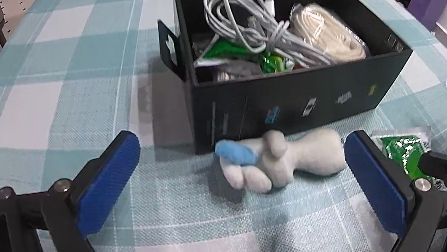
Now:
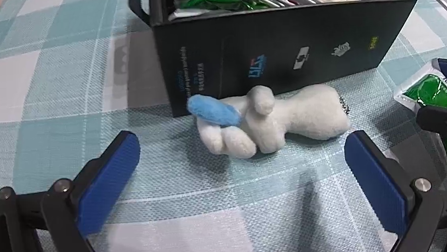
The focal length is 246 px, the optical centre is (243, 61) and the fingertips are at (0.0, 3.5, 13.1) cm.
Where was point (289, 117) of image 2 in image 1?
[297, 157]
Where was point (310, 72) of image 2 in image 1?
[316, 115]
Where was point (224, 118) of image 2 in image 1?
[245, 159]
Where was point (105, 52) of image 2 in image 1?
[129, 90]
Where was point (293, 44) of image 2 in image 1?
[303, 96]
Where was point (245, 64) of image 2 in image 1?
[262, 113]
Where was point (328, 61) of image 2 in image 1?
[332, 106]
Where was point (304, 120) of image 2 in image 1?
[309, 160]
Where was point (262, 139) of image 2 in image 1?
[276, 176]
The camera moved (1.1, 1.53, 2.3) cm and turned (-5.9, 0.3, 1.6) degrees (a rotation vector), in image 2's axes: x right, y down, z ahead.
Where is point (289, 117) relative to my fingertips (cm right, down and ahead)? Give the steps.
Same point in image 1: (297, 157)
Lens distortion: too large to triangulate
Estimated depth ~ 13.6 cm
Right of the camera = (x - centre x) * depth / focal length = (289 - 243) * 13.6 / 246 = 2.5 cm
Down from the camera = (y - centre y) * depth / focal length = (117 - 61) * 13.6 / 246 = 3.1 cm
Offset = (right, down, depth) - fingertips = (2.5, 3.1, 13.6) - (0.0, 3.5, 13.1) = (2.5, -0.4, 0.5) cm
If I closed now, would that point be between the fingertips? maybe
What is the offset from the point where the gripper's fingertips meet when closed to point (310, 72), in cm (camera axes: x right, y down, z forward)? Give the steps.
Same point in image 1: (316, 115)
Lens distortion: too large to triangulate
Estimated depth ~ 16.0 cm
Right of the camera = (x - centre x) * depth / focal length = (310 - 243) * 16.0 / 246 = 4.4 cm
Down from the camera = (y - centre y) * depth / focal length = (72 - 61) * 16.0 / 246 = 0.7 cm
Offset = (right, down, depth) - fingertips = (4.4, 0.7, 16.0) - (0.0, 3.5, 13.1) = (4.4, -2.8, 2.9) cm
If I closed now, would that point be between the fingertips? no
